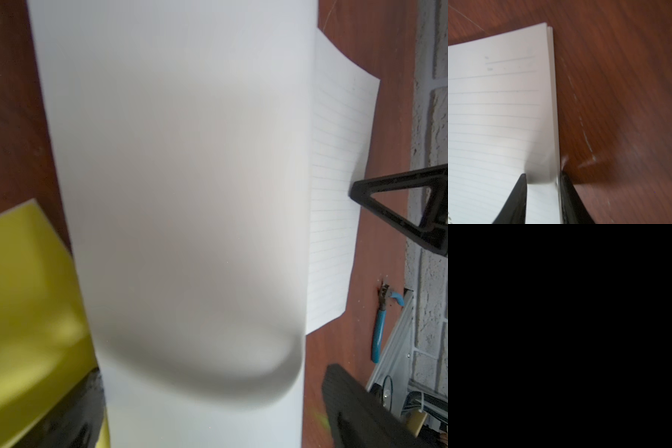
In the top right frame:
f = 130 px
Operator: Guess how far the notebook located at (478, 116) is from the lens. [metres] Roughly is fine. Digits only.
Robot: 0.09
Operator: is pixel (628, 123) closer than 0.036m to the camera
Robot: nope
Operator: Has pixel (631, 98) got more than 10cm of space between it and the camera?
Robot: nope
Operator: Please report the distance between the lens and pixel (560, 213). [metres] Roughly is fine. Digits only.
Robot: 0.11
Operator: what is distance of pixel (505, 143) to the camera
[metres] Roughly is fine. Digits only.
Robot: 0.09
